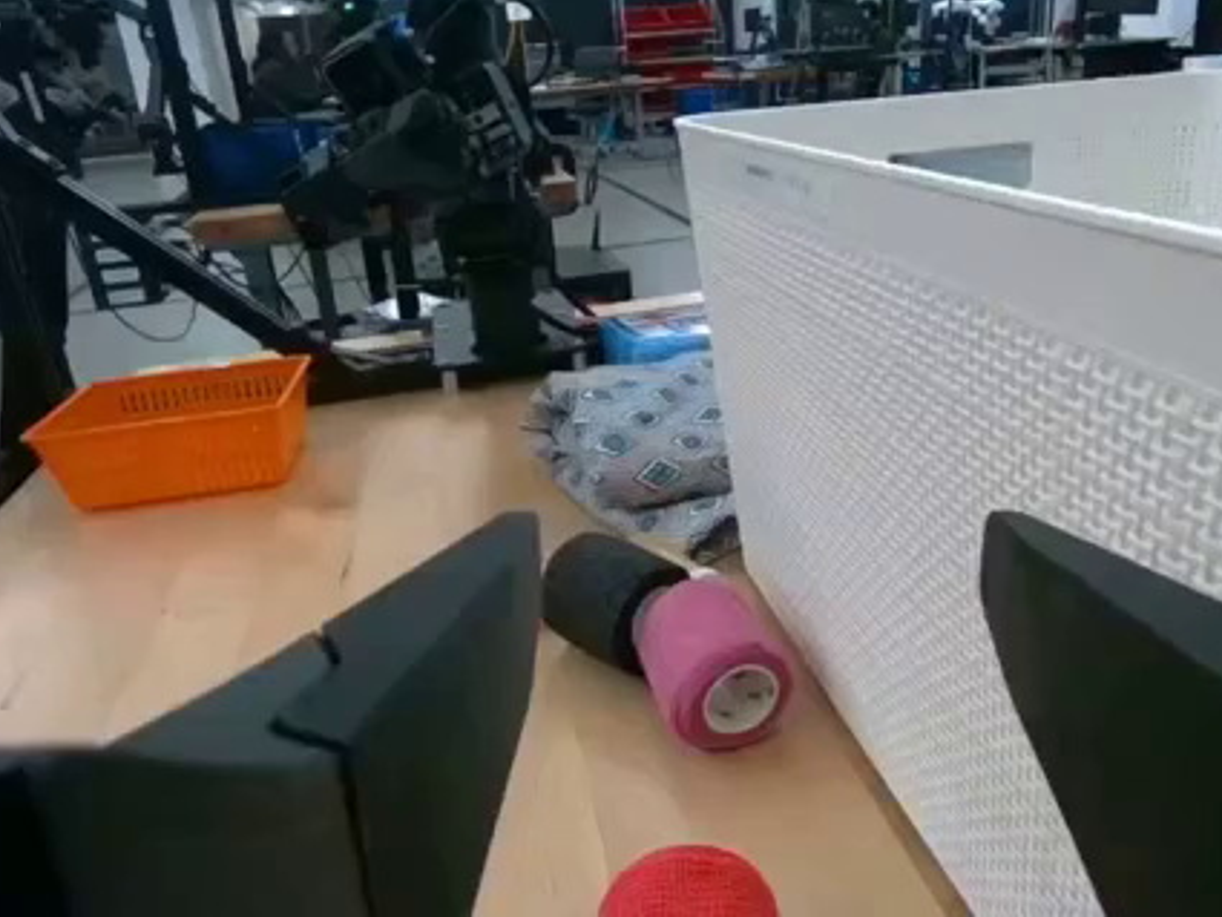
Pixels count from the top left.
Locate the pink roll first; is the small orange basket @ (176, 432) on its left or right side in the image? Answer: Left.
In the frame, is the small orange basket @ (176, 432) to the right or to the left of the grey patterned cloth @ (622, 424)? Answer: Left.
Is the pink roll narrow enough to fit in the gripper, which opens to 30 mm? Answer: Nope.
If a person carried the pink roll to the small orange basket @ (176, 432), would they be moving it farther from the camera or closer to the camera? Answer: Farther.
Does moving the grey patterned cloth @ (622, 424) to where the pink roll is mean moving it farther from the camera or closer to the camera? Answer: Closer.
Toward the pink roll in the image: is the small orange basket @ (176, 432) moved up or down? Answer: Down.
